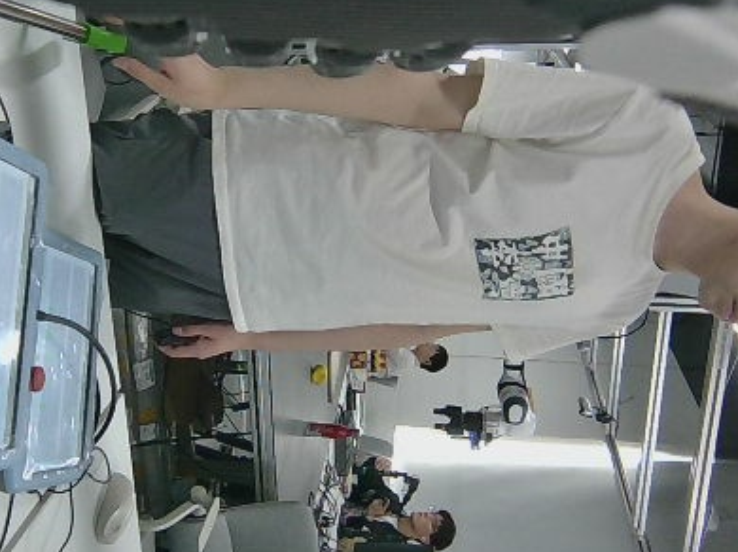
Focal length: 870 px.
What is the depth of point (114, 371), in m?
1.10
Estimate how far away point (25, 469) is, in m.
0.86
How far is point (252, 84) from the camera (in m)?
1.01
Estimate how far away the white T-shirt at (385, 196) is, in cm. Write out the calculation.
Physical size ≈ 53.7 cm
Endpoints: (215, 179), (655, 225)
Apparent size = √((655 - 215)² + (225 - 179)²) = 442 px
Depth = focal length · physical size / apparent size = 870 · 53.7 / 442 = 105.7 cm
